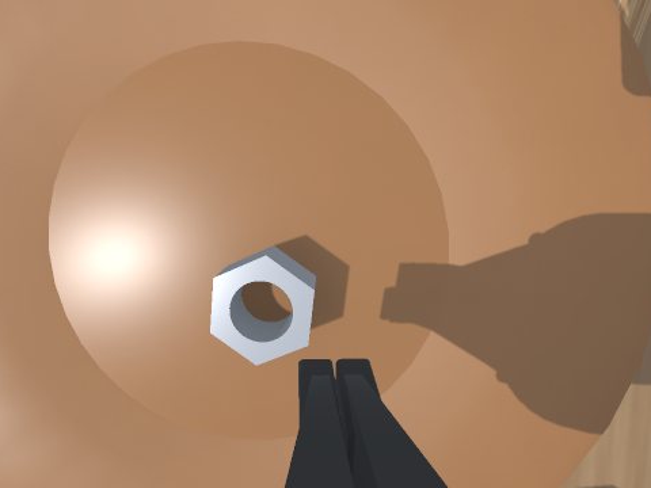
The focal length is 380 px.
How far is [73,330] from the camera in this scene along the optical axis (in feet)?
0.45

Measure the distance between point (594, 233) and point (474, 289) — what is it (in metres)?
0.04

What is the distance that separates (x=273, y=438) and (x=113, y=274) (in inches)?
3.44

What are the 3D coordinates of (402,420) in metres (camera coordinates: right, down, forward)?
(0.027, 0.064, 0.140)

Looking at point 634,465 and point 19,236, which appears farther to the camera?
point 634,465

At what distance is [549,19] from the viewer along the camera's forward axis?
0.11 m

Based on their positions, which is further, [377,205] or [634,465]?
[634,465]

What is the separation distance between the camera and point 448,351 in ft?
0.45

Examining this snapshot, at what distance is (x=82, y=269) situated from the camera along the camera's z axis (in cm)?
13.4

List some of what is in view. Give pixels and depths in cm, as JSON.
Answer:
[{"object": "plate", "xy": [223, 151], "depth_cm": 12.6}, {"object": "nut", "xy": [252, 330], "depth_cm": 12.7}]

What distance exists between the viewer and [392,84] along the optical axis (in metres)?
0.12

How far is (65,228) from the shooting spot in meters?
0.13

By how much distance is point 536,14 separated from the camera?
0.11 metres

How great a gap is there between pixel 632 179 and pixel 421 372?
0.09 meters

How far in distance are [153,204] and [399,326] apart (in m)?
0.10

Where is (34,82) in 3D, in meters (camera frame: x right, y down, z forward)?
(-0.096, -0.053, 0.117)

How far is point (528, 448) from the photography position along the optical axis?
128 millimetres
